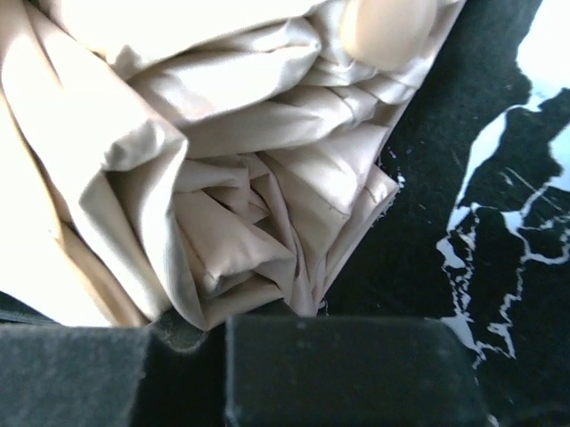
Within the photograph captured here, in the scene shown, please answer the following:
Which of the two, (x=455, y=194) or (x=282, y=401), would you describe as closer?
(x=282, y=401)

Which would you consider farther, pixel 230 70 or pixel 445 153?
pixel 445 153

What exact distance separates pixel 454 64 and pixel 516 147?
0.87 inches

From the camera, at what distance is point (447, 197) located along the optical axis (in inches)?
3.75

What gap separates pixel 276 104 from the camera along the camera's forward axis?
3.05 inches

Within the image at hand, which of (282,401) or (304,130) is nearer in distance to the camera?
(282,401)

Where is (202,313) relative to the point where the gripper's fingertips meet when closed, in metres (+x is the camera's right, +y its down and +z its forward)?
(0.001, 0.003, -0.066)

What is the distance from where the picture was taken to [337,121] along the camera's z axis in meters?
0.080

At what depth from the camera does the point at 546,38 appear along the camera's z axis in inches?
2.95

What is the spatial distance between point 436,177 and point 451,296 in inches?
1.20

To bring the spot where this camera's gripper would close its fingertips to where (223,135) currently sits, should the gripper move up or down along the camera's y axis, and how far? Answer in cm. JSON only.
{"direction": "up", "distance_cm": 3.5}

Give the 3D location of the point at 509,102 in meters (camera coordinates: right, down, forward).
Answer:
(0.045, -0.022, 0.081)

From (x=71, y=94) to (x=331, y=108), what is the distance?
50 millimetres

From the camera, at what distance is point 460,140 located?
9.0cm

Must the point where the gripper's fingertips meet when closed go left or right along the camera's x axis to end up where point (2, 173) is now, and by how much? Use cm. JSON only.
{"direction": "left", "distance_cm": 3.5}

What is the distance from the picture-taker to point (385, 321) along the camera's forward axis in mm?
35

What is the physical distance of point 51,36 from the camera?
75 mm

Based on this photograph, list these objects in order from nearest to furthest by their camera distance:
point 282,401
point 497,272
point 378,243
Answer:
1. point 282,401
2. point 497,272
3. point 378,243

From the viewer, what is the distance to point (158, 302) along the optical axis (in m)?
0.077

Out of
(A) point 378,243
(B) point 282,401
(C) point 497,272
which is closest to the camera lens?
(B) point 282,401

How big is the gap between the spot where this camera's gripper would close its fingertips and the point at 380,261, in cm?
5.8

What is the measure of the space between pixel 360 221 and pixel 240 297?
39 millimetres

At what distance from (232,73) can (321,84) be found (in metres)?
0.019

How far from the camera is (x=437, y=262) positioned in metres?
0.101

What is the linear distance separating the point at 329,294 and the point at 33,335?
0.355 feet

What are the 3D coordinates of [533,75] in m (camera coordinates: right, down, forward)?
(0.048, -0.027, 0.078)

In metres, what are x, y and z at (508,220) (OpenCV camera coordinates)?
(0.048, 0.001, 0.087)
